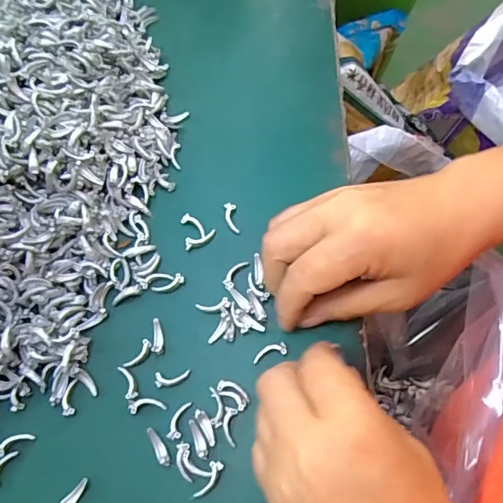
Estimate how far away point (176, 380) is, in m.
0.264
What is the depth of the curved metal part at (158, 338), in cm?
27.5
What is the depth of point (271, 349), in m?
0.264
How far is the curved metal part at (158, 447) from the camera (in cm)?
25.1
